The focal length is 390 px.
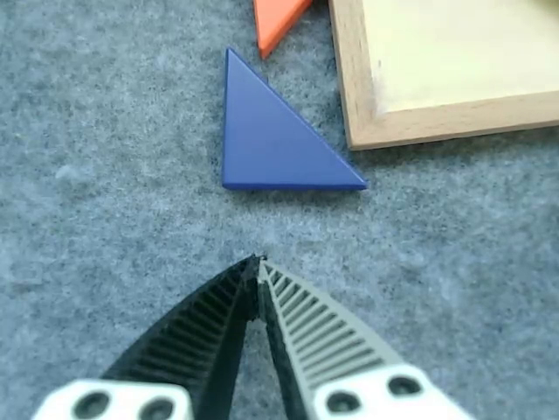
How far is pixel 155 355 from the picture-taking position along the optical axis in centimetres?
8.6

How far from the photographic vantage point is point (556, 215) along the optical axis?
0.131m

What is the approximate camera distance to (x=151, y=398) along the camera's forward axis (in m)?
0.071

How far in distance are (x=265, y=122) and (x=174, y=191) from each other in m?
0.039

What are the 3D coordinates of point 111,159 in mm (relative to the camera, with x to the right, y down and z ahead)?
(-59, -18, 139)

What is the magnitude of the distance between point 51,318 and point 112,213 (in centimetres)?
4.1

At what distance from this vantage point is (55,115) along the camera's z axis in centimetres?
14.1

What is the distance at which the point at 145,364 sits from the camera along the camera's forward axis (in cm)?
8.4

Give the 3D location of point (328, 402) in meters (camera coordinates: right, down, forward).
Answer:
(0.009, 0.034, 0.071)

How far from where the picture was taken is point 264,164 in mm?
128

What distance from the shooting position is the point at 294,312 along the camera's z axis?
0.098m

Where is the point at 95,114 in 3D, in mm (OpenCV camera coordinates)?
(-65, -34, 140)

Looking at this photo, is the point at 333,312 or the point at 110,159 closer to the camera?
the point at 333,312

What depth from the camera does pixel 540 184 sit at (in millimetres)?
132

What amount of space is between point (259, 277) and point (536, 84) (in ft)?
0.365

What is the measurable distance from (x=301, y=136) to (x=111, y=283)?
3.19 inches

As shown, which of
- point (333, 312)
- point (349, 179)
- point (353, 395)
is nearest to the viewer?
point (353, 395)

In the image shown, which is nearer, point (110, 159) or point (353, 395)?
point (353, 395)

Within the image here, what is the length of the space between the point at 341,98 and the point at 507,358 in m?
0.102

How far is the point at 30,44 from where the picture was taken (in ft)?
0.469

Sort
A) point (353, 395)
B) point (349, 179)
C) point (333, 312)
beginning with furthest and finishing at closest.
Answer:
point (349, 179) > point (333, 312) > point (353, 395)

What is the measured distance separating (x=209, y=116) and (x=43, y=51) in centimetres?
6.6
